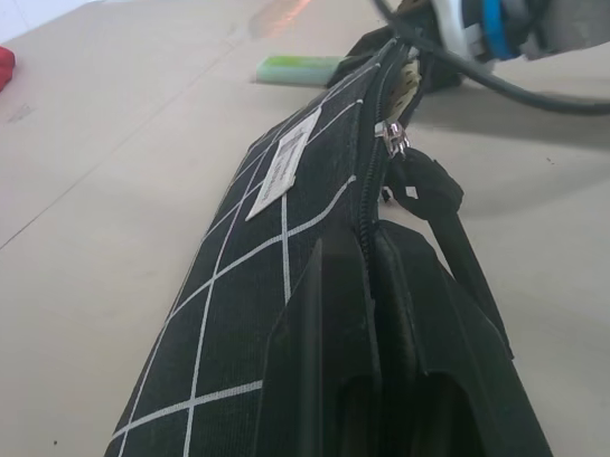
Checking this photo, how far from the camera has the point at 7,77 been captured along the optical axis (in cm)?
50.5

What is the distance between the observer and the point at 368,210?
109mm

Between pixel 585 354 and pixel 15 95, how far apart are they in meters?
0.549

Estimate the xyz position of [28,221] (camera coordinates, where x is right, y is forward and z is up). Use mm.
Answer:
(-172, 285, 4)

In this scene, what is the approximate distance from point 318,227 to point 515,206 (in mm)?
131

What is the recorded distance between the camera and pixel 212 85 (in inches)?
15.84

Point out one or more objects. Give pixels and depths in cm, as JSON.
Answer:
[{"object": "metal slider", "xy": [392, 139], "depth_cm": 13.1}]

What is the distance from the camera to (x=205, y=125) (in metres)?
0.345

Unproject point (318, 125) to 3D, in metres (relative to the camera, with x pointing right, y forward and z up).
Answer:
(0.006, 0.178, 0.041)

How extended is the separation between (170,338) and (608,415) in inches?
5.84

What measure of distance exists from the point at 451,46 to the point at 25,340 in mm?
268

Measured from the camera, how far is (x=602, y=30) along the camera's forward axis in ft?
0.720

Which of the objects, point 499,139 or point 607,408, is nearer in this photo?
point 607,408

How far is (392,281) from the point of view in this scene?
69mm

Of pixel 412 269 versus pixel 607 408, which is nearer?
pixel 412 269

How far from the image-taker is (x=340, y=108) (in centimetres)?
16.4

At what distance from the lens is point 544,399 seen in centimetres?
14.4

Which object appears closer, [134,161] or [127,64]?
[134,161]
